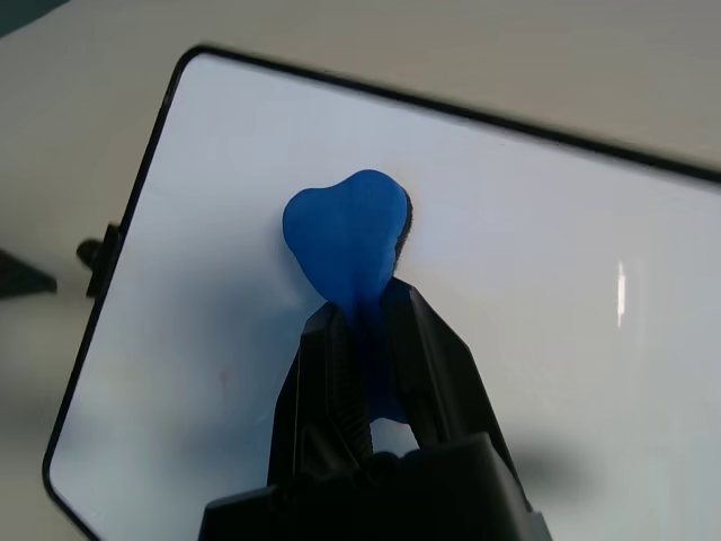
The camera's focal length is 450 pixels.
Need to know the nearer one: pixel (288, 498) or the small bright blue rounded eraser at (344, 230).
pixel (288, 498)
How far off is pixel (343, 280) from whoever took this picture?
12.9 cm
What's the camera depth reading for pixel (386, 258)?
12.7 cm
